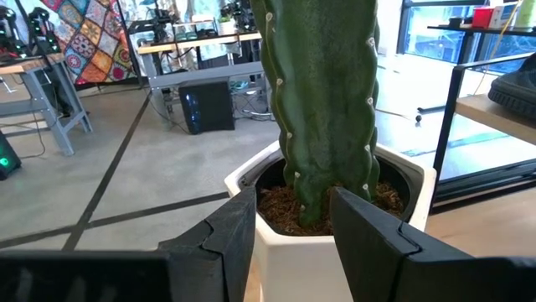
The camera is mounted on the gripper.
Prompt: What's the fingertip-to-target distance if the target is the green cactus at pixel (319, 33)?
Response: Approximately 82 mm.

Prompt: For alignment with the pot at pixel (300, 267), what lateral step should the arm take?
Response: From here, 5 mm right.

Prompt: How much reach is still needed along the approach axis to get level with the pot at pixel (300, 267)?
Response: 14 mm or so.

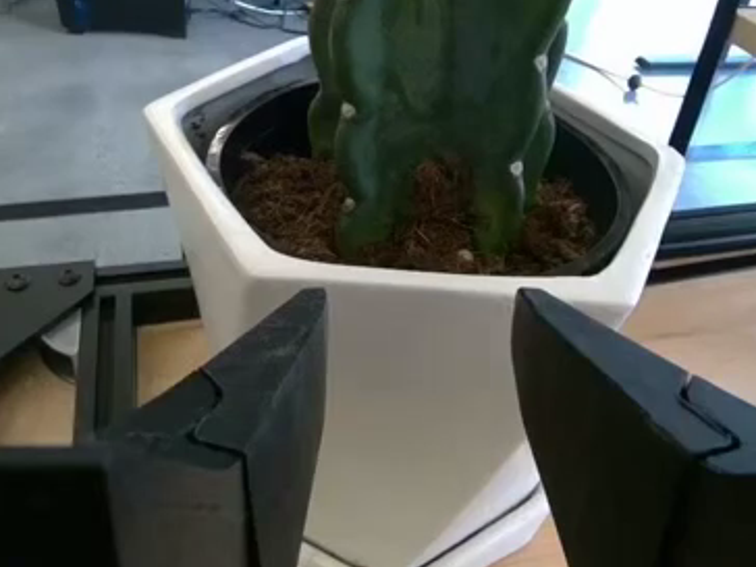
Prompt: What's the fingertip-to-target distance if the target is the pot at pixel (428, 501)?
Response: Approximately 99 mm.

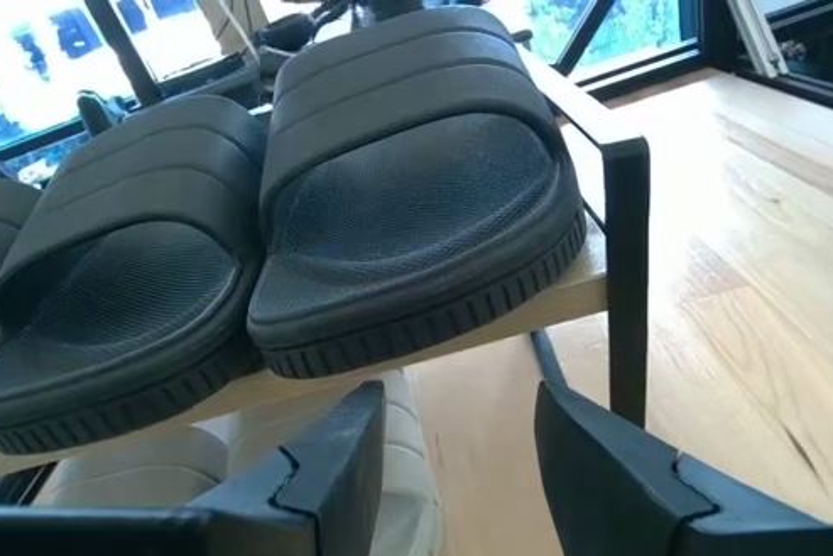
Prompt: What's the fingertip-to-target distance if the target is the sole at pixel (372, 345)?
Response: Approximately 23 mm.

